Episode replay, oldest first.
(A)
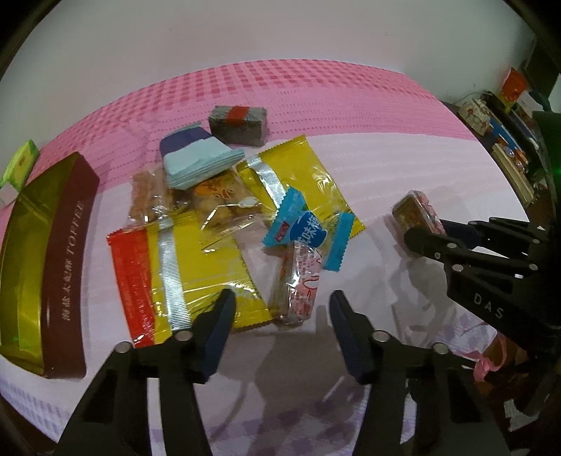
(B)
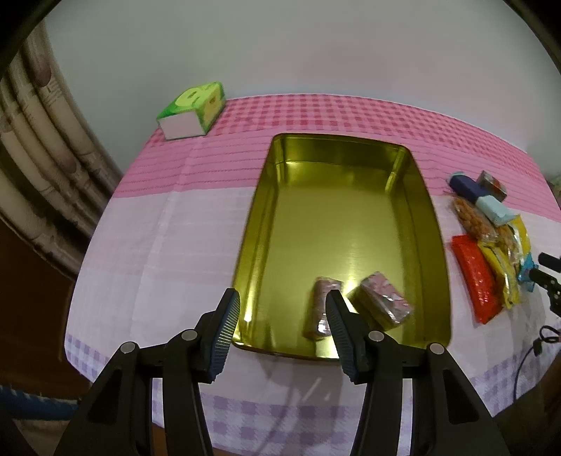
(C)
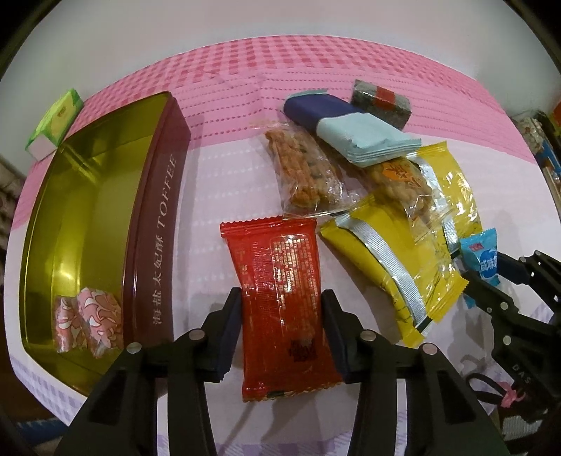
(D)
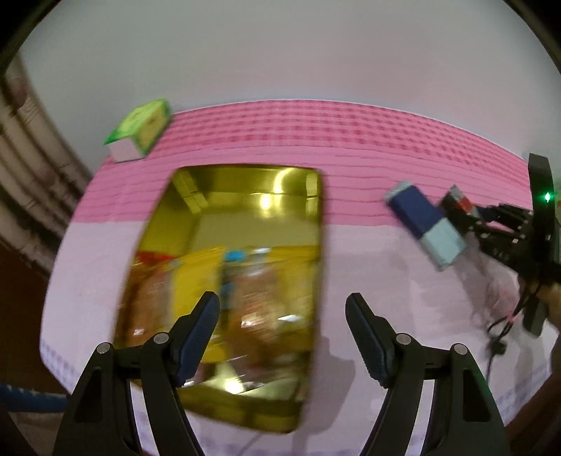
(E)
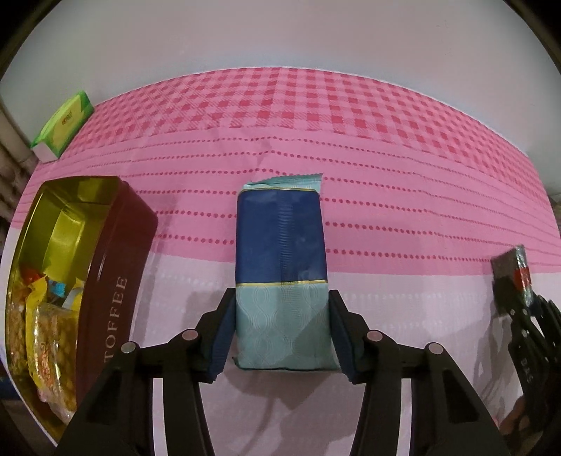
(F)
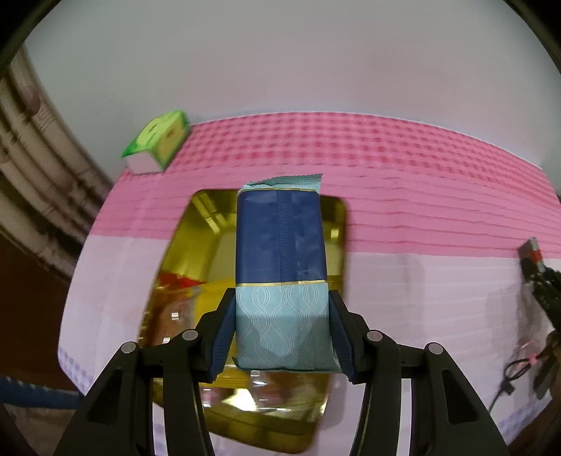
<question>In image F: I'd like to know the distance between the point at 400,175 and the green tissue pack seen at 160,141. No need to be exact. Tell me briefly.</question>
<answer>Somewhere around 41 cm.</answer>
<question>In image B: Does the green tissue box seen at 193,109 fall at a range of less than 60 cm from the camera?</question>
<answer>yes</answer>
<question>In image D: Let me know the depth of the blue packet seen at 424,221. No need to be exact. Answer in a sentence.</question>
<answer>That's 21 cm.</answer>
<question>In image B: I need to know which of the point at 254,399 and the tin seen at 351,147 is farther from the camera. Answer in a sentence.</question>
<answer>I'd go with the tin seen at 351,147.</answer>
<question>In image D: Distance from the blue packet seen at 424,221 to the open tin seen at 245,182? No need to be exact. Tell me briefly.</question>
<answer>21 cm</answer>
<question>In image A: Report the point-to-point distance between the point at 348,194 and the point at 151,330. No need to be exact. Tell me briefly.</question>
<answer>Straight line: 20 cm.</answer>
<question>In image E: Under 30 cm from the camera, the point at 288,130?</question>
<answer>yes</answer>
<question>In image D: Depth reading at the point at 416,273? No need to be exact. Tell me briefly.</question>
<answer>Somewhere near 20 cm.</answer>
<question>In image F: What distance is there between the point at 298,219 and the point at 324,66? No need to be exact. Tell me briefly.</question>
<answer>34 cm or so.</answer>
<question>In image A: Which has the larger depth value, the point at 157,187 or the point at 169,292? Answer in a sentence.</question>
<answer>The point at 157,187 lies farther out.</answer>
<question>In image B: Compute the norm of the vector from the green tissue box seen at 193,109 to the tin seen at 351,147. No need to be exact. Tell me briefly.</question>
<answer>Approximately 27 cm.</answer>
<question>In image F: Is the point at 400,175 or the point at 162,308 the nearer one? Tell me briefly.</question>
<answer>Closer: the point at 162,308</answer>
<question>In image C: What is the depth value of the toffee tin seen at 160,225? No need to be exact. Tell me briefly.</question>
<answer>Depth: 12 cm.</answer>
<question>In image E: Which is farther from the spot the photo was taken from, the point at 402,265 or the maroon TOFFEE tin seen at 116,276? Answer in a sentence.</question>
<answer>The point at 402,265, it's more distant.</answer>
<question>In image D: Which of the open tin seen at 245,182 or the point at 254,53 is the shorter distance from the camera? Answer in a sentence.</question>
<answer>Pretty sure it's the open tin seen at 245,182.</answer>
